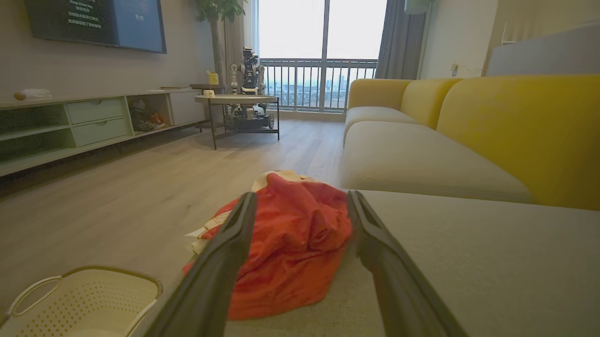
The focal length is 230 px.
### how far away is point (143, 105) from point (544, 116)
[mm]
2934 millimetres

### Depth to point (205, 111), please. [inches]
The depth is 114 inches.

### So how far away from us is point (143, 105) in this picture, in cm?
Its depth is about 230 centimetres.

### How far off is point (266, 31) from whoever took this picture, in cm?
The depth is 387 centimetres.

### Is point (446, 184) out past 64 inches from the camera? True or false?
False

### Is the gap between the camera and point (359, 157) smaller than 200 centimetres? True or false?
True

